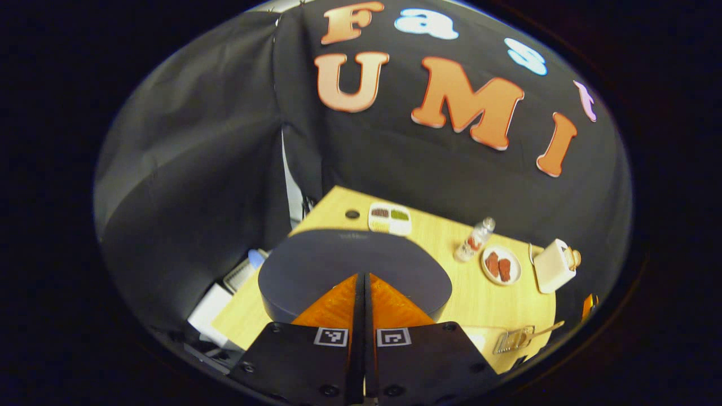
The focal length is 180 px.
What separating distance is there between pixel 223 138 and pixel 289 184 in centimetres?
65.7

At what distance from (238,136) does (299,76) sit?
1.497 feet

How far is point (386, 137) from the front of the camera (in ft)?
2.12

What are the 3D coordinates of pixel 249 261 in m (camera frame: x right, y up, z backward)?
(-0.775, -0.447, -1.022)

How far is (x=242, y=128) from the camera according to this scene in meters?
0.60

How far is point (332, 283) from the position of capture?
0.14m

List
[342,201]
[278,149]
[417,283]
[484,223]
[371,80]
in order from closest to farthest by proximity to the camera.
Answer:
[417,283] → [484,223] → [371,80] → [342,201] → [278,149]

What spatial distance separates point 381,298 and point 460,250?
0.49m

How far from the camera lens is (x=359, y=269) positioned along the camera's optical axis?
0.17 meters

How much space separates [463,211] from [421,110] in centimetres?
45.3

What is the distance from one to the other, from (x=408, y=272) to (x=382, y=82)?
2.279 ft

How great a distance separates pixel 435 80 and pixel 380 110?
25.0cm

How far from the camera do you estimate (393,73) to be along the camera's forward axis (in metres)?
0.48

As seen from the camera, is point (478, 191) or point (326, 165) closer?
point (478, 191)

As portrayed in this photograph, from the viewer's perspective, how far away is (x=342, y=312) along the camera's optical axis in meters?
0.09

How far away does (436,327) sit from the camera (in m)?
0.06

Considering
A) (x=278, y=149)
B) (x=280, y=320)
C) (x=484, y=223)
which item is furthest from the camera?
(x=278, y=149)

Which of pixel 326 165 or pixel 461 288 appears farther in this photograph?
pixel 326 165

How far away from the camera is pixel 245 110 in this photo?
0.58 m

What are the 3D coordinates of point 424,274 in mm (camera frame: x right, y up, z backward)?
(64, -80, -161)

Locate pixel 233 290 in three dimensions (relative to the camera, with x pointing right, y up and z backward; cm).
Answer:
(-78.2, -58.9, -77.7)

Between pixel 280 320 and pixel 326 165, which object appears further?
pixel 326 165

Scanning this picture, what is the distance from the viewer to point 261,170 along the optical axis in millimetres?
852
